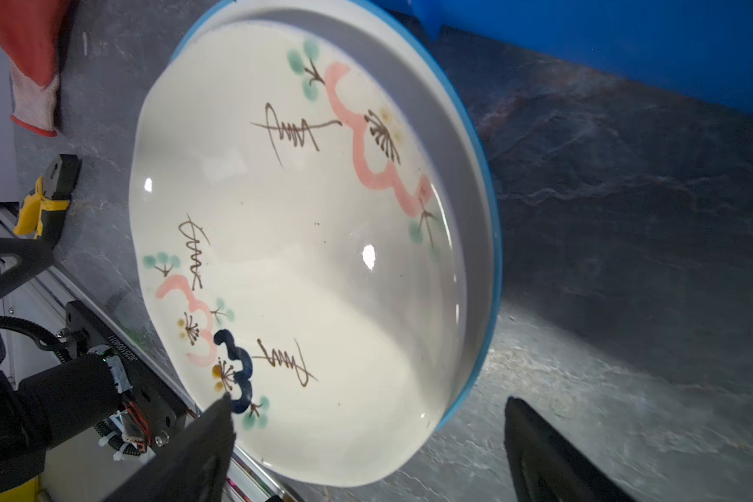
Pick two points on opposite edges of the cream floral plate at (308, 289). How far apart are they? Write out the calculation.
Real size ≈ 19.9 cm
Edge pixels: (204, 18), (392, 471)
Size in the image = sqrt((392 - 204)^2 + (471 - 18)^2) = 490 px
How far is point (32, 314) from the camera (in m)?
0.40
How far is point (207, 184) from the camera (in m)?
0.16
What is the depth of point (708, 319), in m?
0.10
